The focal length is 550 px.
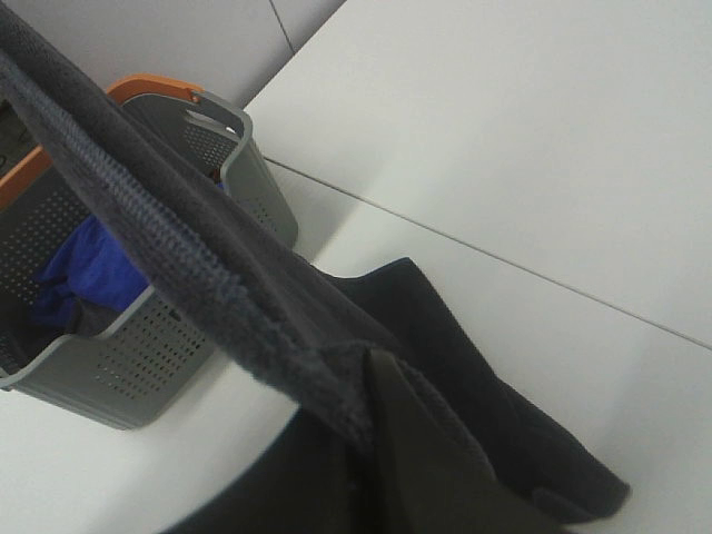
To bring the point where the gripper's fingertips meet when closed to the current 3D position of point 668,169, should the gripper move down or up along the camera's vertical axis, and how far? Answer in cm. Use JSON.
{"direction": "up", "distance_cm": 12.0}

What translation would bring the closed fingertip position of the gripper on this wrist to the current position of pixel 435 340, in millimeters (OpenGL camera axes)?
(84, -69, -466)

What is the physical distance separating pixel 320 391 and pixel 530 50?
2.693ft

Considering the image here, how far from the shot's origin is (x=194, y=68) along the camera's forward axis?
0.87 m

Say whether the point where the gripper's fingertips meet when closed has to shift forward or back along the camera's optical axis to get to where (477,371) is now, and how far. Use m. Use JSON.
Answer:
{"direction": "forward", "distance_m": 0.437}

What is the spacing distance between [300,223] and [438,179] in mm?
191

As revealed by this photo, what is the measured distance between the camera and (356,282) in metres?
0.66

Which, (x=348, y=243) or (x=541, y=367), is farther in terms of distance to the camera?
(x=348, y=243)

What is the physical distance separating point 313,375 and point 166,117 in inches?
27.59

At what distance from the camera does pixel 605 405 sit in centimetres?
52.9

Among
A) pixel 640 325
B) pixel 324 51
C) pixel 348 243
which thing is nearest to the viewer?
pixel 640 325

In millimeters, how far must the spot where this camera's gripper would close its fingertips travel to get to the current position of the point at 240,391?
550

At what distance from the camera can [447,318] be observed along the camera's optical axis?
60.2 centimetres

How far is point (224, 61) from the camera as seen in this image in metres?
0.91

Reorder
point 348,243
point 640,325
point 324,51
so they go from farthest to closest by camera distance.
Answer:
point 324,51 > point 348,243 > point 640,325

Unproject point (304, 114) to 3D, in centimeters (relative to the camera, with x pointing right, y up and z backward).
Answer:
(-8.0, 20.4, -86.0)

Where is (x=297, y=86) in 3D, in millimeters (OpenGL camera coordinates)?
(-94, 258, -899)

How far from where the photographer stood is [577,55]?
2.569ft

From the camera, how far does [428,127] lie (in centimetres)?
78.0

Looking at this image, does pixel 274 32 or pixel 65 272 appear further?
pixel 274 32

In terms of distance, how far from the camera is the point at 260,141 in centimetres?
85.0

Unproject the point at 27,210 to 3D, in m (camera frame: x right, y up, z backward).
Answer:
(-0.397, 0.042, -0.679)

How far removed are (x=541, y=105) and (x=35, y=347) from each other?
2.338ft

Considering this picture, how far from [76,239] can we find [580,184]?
63.7cm

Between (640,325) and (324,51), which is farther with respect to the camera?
(324,51)

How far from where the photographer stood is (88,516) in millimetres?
601

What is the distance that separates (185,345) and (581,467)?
418 mm
